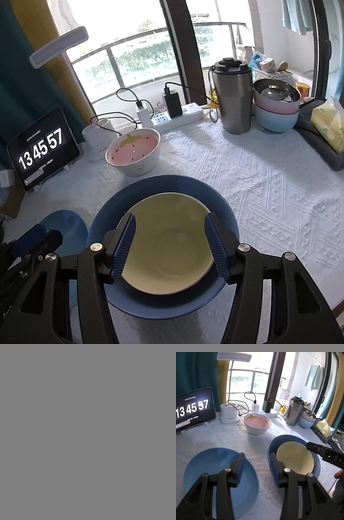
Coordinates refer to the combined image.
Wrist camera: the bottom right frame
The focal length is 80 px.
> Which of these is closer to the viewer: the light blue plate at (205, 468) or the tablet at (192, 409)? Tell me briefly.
Closer: the light blue plate
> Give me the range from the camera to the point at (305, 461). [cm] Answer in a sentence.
The camera is 20.5cm from the point at (305, 461).
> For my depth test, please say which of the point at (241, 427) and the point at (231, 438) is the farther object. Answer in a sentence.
The point at (241, 427) is deeper.
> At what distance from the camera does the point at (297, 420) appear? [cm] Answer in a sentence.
It's 43.5cm away.
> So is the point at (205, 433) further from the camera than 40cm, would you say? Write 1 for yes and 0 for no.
0
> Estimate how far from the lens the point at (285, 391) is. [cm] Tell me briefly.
Around 194.5cm.
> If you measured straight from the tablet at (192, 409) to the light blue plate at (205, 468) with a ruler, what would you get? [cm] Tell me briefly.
approx 28.7cm
